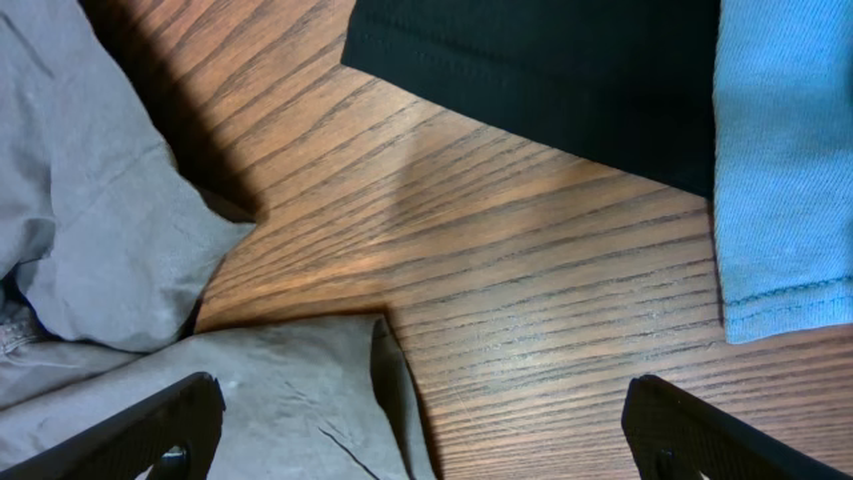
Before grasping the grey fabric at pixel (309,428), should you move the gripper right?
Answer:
No
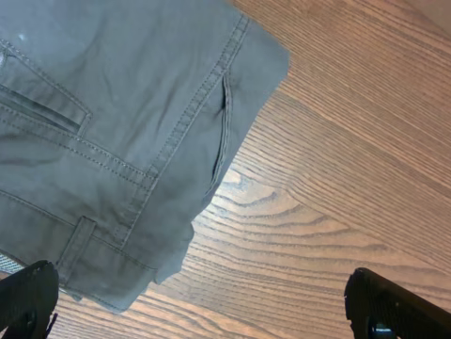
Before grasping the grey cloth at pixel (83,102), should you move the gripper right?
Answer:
No
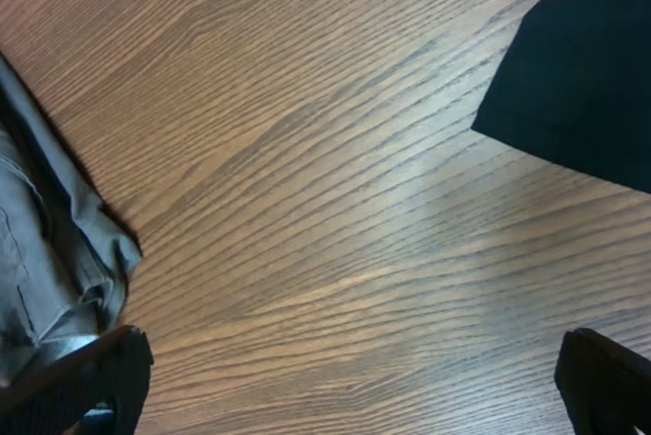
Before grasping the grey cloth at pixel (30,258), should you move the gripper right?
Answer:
No
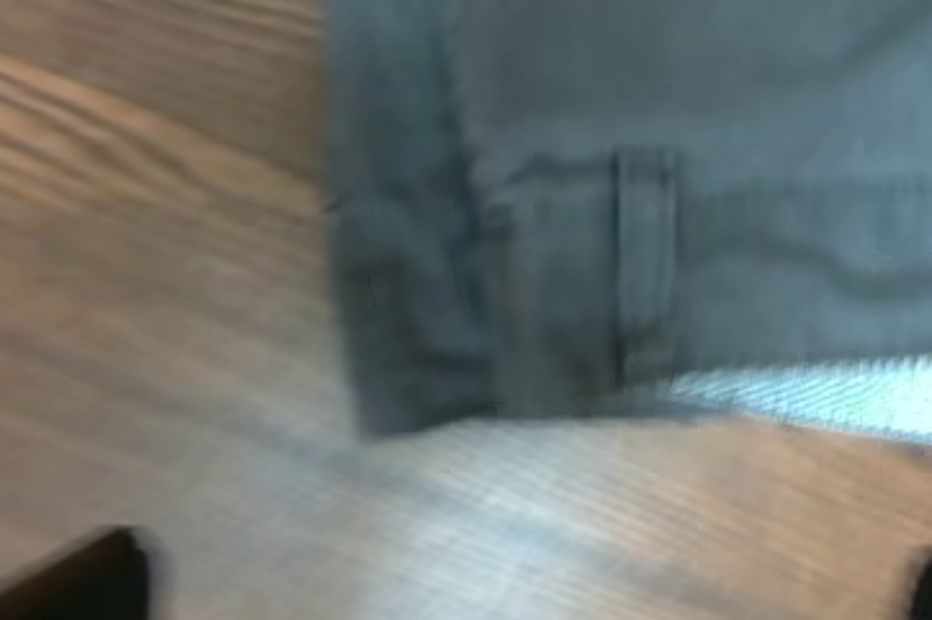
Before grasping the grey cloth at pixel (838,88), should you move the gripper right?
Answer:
Yes
